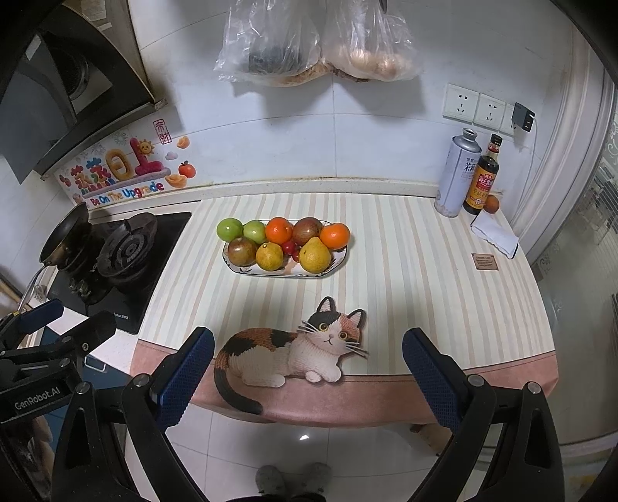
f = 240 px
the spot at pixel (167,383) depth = 3 in.
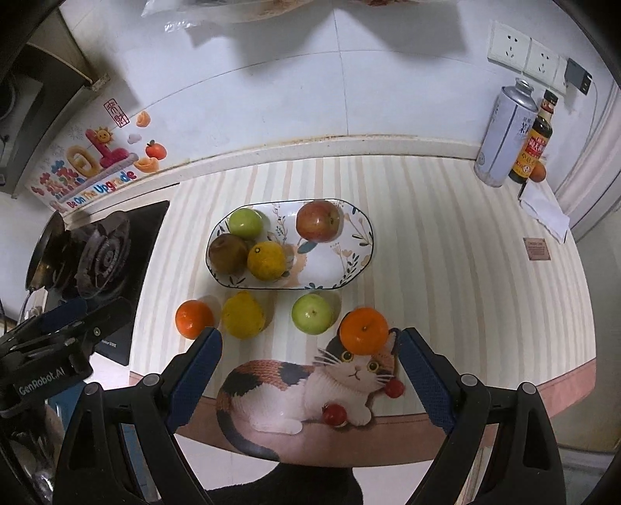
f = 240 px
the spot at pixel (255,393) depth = 12 in.
